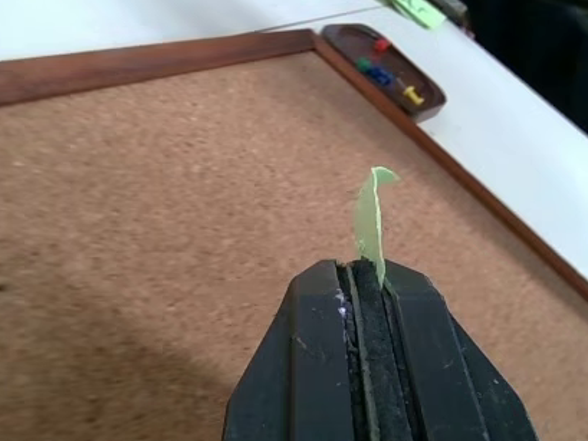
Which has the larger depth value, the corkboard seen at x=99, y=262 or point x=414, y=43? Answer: point x=414, y=43
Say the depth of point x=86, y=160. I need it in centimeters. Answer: 17.8
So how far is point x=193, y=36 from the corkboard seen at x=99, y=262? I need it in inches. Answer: 6.6
